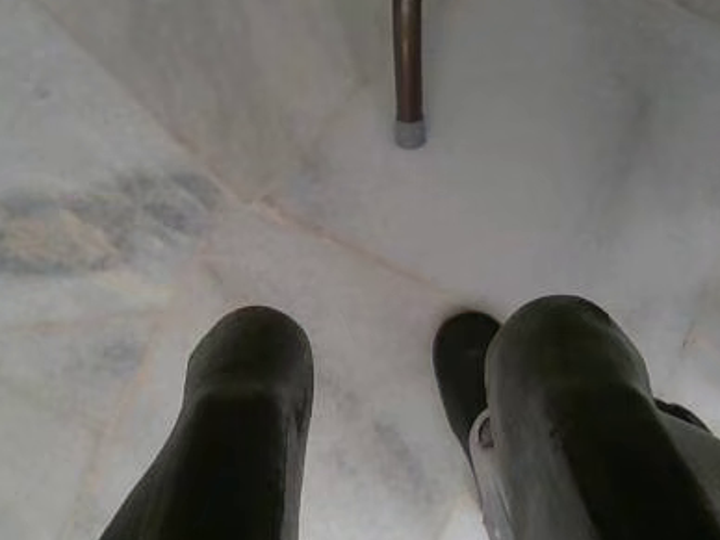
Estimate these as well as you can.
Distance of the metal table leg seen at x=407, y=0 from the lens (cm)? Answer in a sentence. The metal table leg seen at x=407, y=0 sits 49.8 centimeters from the camera.
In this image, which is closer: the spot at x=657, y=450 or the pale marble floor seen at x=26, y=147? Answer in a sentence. Out of the spot at x=657, y=450 and the pale marble floor seen at x=26, y=147, closest to the camera is the spot at x=657, y=450.
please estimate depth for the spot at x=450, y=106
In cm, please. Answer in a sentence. The distance from the camera to the spot at x=450, y=106 is 57.1 centimeters.
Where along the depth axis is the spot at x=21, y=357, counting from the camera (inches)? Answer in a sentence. The spot at x=21, y=357 is at a depth of 23.7 inches.
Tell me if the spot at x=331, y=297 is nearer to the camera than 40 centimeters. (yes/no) no
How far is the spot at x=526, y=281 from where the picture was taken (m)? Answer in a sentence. The spot at x=526, y=281 has a depth from the camera of 0.571 meters.
